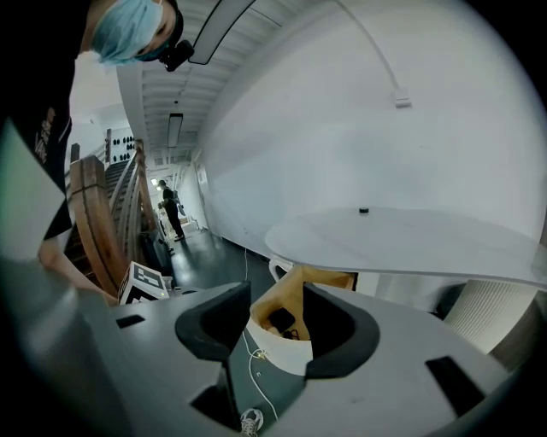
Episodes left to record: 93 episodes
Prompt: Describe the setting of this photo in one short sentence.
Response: It is an indoor space with white walls, a dark floor and a staircase to the left.

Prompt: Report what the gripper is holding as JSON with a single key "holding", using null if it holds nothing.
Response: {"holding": null}

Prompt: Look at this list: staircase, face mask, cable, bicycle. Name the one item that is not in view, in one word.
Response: Bicycle

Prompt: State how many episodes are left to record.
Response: 93 episodes

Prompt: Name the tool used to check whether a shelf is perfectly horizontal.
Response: A spirit level

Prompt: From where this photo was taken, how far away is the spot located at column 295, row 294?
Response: 45 cm.

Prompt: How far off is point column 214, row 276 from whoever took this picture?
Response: I'd estimate 151 cm.

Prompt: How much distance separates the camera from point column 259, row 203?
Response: That's 138 cm.

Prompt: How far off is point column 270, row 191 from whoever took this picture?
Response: Roughly 121 cm.

